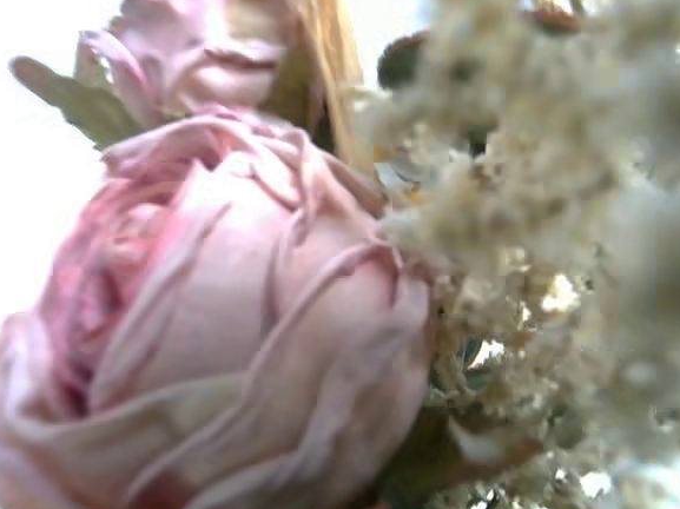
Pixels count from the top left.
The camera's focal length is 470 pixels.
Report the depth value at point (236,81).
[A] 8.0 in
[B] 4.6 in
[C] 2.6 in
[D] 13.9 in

B

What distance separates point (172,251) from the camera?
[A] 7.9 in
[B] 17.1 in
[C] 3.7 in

C

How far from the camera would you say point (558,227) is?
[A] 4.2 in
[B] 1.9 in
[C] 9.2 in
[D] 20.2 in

A

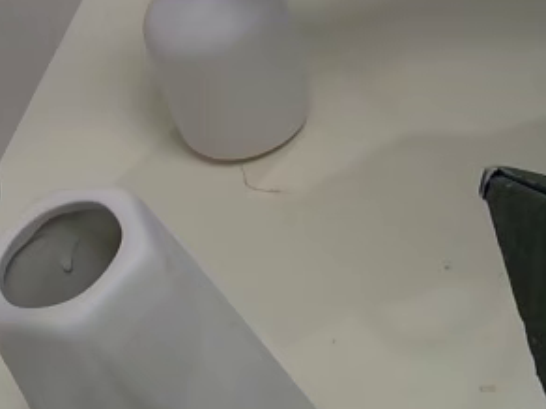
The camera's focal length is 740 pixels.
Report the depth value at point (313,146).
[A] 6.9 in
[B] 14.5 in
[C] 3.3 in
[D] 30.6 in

B

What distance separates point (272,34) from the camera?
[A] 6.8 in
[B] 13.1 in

B

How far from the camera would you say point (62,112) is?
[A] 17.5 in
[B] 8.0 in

A

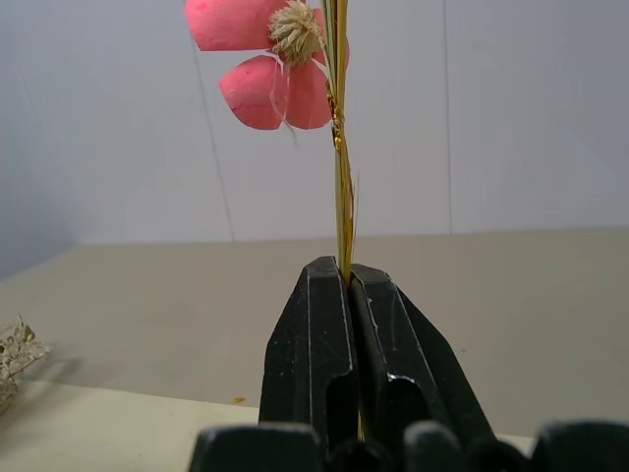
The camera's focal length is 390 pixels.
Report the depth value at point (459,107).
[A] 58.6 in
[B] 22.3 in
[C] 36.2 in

B

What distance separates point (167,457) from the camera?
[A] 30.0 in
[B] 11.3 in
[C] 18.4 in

B

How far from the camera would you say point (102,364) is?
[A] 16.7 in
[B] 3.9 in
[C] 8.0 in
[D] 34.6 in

A

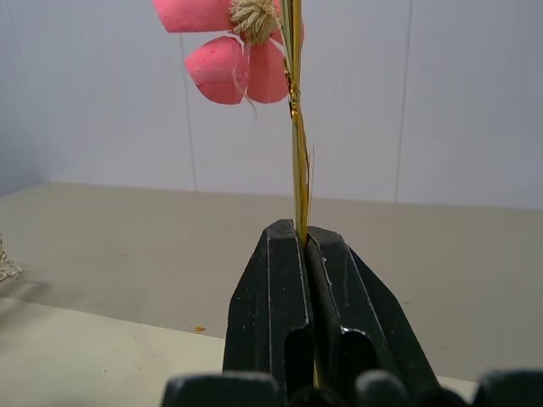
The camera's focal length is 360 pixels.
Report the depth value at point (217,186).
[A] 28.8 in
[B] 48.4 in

A

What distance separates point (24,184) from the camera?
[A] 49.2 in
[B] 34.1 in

B

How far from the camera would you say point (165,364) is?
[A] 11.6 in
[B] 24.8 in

A

